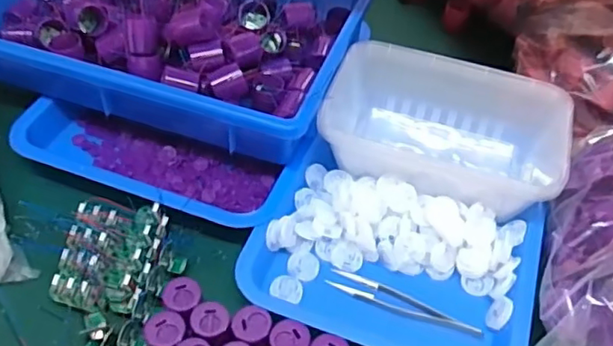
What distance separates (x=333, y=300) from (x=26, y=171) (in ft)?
0.942

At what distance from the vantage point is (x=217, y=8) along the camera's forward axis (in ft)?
1.947

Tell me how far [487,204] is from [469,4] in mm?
311

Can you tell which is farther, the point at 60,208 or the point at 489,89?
the point at 489,89

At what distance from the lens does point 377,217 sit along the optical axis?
0.510 metres

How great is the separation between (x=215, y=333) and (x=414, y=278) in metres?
0.173

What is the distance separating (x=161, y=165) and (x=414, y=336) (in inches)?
10.91

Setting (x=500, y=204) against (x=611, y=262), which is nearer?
(x=611, y=262)

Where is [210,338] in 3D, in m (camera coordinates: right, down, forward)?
(-0.068, 0.117, 0.424)

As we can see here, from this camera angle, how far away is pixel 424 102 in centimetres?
60.7

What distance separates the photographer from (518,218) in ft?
1.709

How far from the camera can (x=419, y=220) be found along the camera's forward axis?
0.515m

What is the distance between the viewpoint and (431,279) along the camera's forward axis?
19.67 inches

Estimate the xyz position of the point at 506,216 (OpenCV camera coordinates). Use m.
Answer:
(0.177, 0.039, 0.529)

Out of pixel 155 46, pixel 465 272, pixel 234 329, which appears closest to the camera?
pixel 234 329

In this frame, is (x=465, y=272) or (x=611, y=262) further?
(x=465, y=272)

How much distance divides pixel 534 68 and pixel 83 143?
0.456 meters

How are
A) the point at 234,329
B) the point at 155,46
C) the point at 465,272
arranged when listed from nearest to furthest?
the point at 234,329 < the point at 465,272 < the point at 155,46

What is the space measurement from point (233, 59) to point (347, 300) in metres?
0.241

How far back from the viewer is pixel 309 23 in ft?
2.002

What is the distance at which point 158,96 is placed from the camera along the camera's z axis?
1.711 feet

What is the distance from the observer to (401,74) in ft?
1.962

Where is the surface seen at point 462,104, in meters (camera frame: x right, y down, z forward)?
(0.156, -0.068, 0.598)
